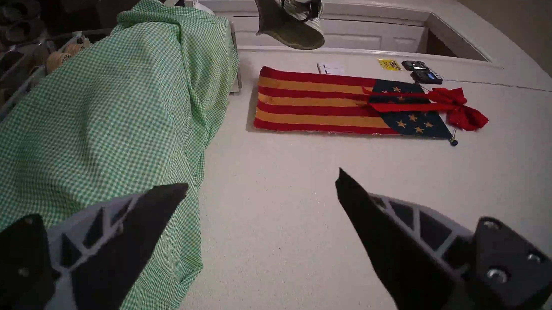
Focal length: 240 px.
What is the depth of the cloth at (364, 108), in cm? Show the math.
Real size ≈ 71.7 cm
Edges: (258, 97), (440, 117)
Size in pixels = √((440 - 258)² + (117 - 97)²) = 183 px
Distance from the camera = focal length × real size / size in pixels = 240 × 71.7 / 183 = 94.0 cm
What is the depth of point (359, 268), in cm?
51.6
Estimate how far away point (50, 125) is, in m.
0.311
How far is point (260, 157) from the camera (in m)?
0.746
